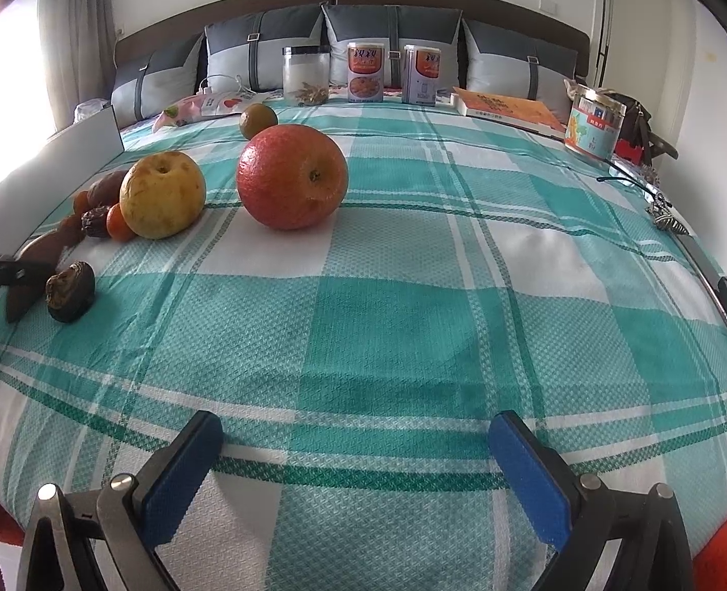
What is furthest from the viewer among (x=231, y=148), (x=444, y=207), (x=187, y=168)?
(x=231, y=148)

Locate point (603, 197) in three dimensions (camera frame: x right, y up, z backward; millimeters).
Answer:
(279, 122, -276)

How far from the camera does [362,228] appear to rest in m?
0.195

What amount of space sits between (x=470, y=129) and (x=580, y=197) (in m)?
0.203

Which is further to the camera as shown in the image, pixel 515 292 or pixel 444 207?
pixel 444 207

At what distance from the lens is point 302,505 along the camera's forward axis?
8.5 cm

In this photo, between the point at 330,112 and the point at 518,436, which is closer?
the point at 518,436

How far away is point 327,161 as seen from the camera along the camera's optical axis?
0.548 feet

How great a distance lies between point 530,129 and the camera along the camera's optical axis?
1.463ft

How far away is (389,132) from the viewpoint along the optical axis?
1.156ft

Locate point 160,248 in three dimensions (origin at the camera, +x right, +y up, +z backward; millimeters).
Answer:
(-139, 36, -184)

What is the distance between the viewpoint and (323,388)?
4.61 inches

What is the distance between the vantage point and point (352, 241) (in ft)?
0.607

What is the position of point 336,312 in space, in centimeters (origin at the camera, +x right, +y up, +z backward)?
(-1.2, -0.8, -14.5)

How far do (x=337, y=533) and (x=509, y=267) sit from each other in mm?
162

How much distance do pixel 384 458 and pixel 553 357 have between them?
0.305ft

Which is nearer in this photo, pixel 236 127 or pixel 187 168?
pixel 187 168

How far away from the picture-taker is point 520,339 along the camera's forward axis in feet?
0.446

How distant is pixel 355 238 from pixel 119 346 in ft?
0.483

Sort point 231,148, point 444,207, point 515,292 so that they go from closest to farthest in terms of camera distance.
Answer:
1. point 515,292
2. point 444,207
3. point 231,148

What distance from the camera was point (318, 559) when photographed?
7.2cm

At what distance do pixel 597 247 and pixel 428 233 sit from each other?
0.146m

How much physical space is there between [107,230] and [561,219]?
1.216ft
